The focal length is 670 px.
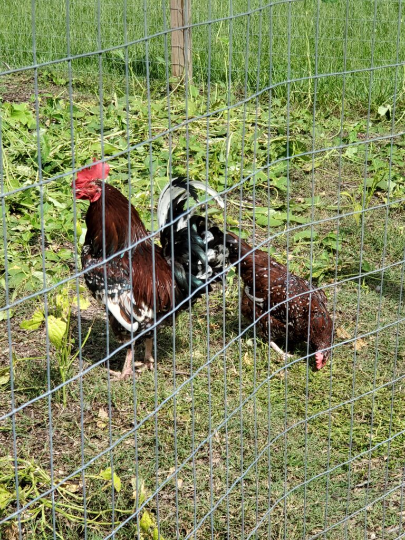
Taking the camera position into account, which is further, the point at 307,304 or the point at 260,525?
the point at 307,304

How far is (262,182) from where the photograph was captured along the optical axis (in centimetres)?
607

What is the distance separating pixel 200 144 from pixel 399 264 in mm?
2380

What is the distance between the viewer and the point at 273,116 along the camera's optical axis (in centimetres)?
714

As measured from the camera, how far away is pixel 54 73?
8406 millimetres

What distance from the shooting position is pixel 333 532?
9.53 feet

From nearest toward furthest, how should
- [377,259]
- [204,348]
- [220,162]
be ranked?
[204,348]
[377,259]
[220,162]

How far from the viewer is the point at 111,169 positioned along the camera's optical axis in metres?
5.84

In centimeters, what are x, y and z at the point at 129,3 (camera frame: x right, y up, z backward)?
(-93, 342, -867)

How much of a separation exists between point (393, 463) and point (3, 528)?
183 cm

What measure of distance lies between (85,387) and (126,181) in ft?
8.30

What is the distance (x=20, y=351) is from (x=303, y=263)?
6.88 ft

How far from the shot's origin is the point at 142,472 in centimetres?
319

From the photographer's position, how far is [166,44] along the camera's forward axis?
197cm

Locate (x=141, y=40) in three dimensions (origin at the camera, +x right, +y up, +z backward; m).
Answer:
(-0.15, 0.58, -1.70)

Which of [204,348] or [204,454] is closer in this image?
[204,454]

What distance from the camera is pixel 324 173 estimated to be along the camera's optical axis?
6.32 meters

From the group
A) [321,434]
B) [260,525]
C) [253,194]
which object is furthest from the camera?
[321,434]

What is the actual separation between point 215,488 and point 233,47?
593 cm

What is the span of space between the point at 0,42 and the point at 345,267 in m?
5.97

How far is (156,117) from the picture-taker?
7.05m

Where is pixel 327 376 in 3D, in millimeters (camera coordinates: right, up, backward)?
(732, -621, -3943)

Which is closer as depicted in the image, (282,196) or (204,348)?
(204,348)
